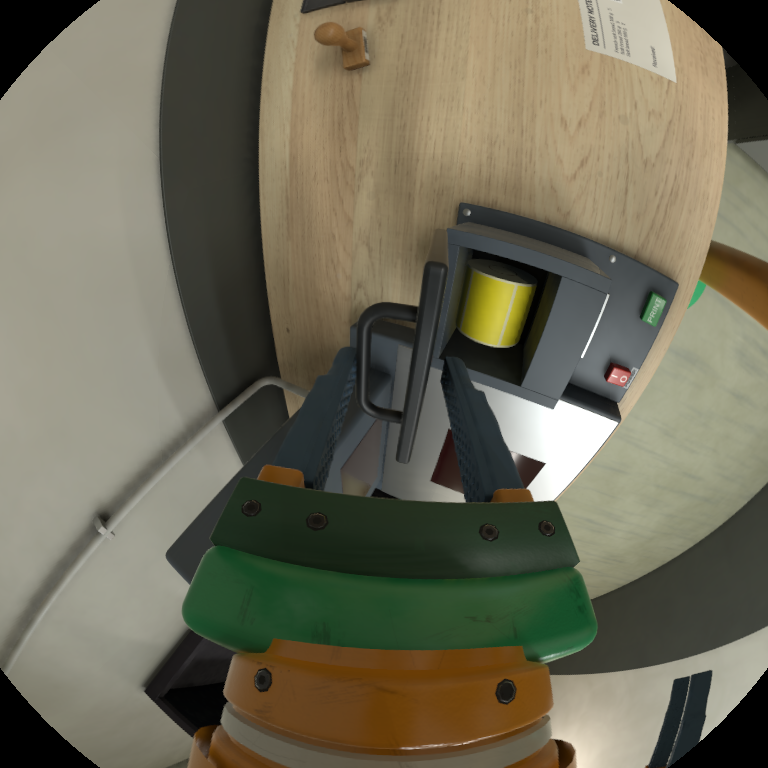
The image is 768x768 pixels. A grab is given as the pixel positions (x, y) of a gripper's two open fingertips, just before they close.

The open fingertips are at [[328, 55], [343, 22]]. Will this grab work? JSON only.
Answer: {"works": true}

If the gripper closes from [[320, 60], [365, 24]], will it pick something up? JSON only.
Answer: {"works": true}

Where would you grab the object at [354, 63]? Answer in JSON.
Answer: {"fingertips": [[335, 61], [340, 19]]}

